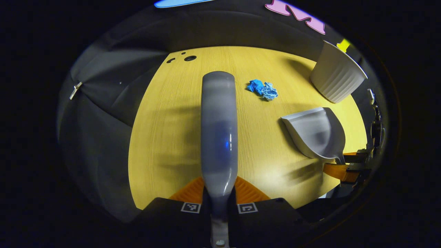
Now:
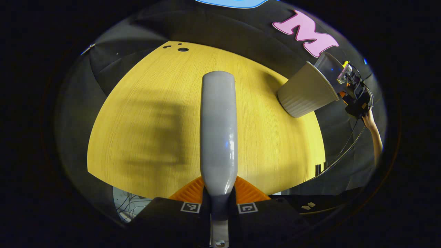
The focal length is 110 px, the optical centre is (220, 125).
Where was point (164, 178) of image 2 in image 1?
hidden
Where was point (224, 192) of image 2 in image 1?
on the gripper
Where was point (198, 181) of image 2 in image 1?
on the gripper
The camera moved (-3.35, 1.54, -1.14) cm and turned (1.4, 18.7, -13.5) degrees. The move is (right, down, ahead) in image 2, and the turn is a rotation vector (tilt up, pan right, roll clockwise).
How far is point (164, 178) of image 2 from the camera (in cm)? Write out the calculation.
Same point in image 1: hidden, so can't triangulate
Estimated depth ≈ 18.5 cm
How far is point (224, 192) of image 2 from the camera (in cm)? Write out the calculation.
Same point in image 1: it moves with the camera, so can't triangulate
Estimated depth ≈ 9.2 cm
